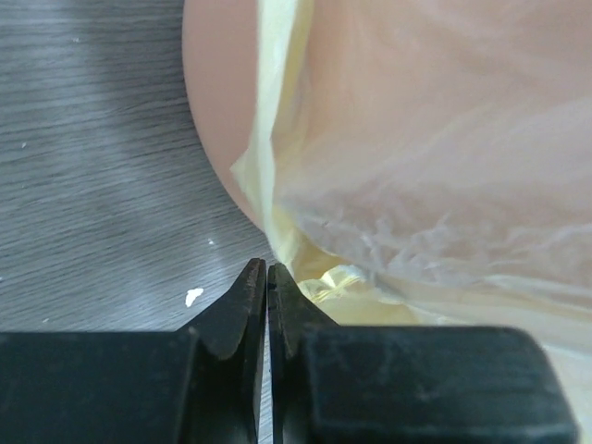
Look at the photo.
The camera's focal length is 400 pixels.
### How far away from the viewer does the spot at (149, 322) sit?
around 17.8cm

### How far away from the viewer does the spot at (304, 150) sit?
around 18.4cm

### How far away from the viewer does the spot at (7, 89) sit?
around 13.7cm

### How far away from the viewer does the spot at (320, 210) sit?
around 18.1cm

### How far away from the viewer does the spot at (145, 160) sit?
around 17.1cm

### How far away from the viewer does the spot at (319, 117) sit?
around 18.3cm

